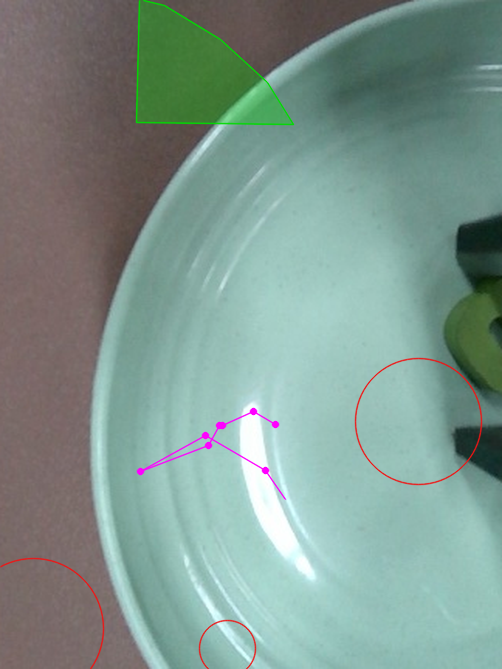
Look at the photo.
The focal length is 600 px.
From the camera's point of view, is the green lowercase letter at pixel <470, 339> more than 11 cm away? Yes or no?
Yes.
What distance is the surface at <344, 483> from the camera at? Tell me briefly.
15.4 cm, roughly.
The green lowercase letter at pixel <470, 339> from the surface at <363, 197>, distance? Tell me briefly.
My estimate is 4.5 cm.
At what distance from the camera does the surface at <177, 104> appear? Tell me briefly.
Roughly 14.6 cm from the viewpoint.
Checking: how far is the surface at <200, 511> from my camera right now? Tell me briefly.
Maybe 14.6 cm.
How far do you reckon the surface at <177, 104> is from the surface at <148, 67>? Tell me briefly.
About 1.1 cm.
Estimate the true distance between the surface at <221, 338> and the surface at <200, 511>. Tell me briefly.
Approximately 4.2 cm.
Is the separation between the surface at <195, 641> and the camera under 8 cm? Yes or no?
No.
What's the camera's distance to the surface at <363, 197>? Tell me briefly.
The depth is 14.7 cm.
